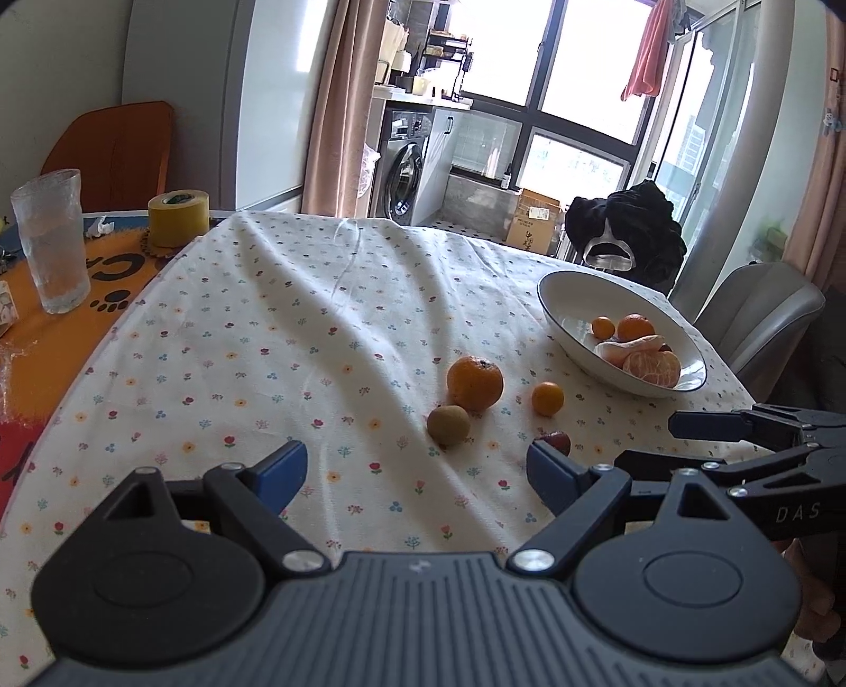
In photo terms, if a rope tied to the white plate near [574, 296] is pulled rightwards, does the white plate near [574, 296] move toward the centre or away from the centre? away from the centre
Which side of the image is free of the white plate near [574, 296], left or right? left
